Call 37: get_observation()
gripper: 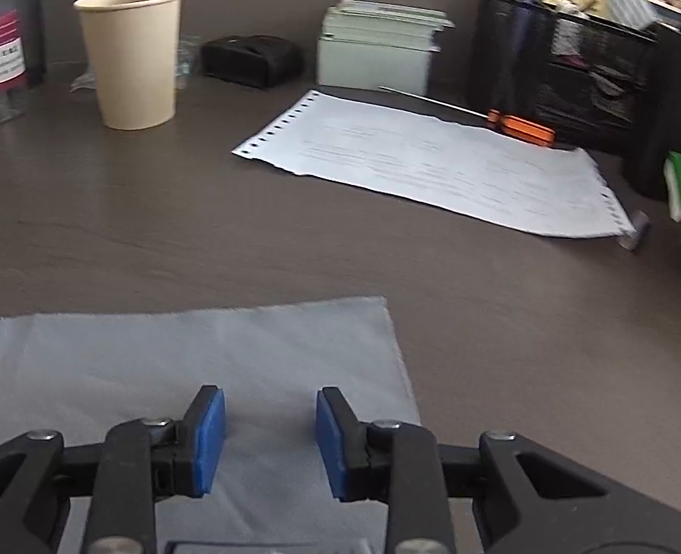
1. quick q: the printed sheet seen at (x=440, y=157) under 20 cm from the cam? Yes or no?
no
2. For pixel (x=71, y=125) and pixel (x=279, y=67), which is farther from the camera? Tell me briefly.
Pixel (x=279, y=67) is the more distant one.
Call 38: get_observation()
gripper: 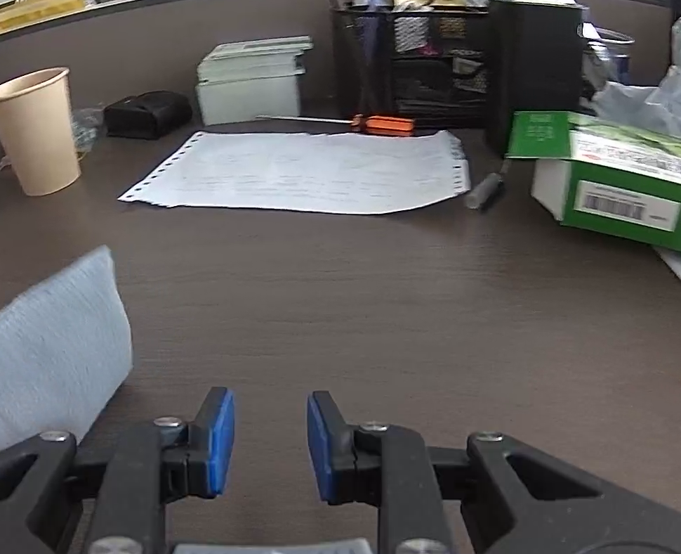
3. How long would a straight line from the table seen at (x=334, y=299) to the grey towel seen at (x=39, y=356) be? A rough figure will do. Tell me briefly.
My estimate is 14 cm.
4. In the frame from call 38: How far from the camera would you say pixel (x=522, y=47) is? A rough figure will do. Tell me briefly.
I'd estimate 33 cm.
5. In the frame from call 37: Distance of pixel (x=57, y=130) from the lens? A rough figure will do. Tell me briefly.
It's about 33 cm away.
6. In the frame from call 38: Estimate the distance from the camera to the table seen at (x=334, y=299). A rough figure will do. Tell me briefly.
Looks like 25 cm.
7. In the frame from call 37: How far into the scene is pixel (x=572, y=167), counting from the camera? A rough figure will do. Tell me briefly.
Close to 35 cm.
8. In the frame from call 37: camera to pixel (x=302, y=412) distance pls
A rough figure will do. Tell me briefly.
Roughly 17 cm from the viewpoint.
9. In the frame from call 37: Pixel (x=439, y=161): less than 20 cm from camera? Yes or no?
no
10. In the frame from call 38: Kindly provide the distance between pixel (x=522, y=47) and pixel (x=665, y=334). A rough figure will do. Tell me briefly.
It's about 22 cm.
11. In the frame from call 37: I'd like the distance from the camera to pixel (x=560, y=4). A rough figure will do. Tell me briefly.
I'd say 37 cm.
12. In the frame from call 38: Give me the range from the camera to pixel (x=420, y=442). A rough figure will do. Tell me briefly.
Depth: 9 cm.
